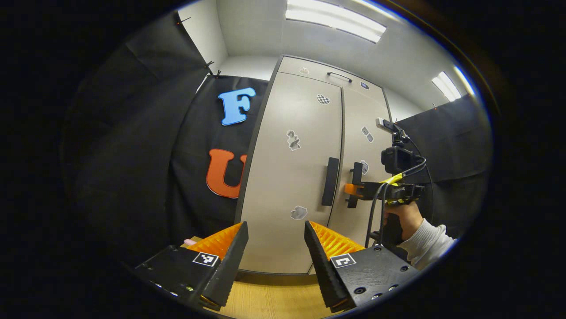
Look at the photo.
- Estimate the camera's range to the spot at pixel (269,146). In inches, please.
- approximately 14.1 in
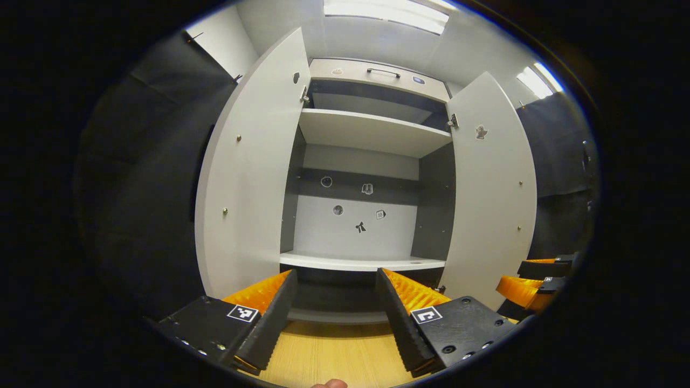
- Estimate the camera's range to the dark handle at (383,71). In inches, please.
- approximately 16.3 in
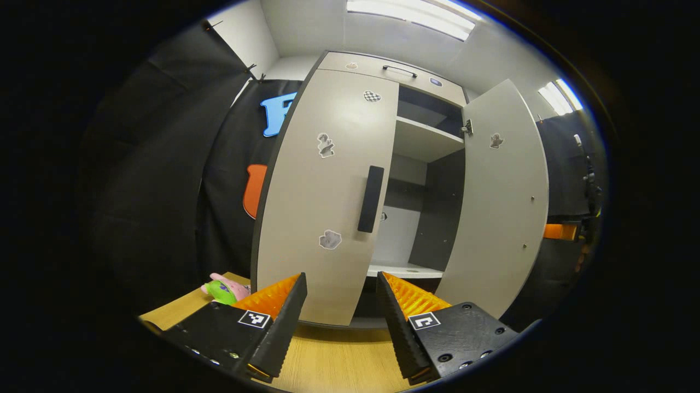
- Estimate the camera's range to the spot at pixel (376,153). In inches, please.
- approximately 14.2 in
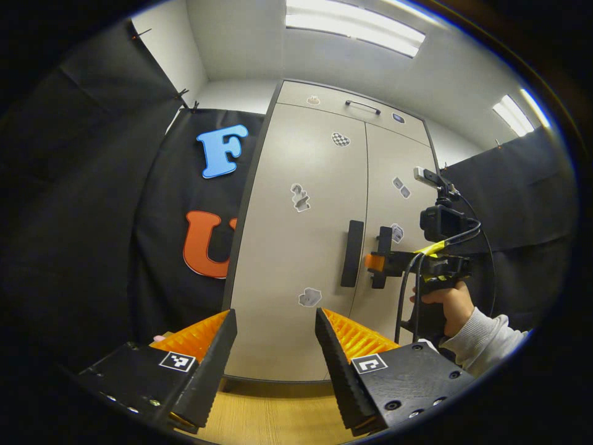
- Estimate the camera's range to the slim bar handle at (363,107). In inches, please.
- approximately 18.5 in
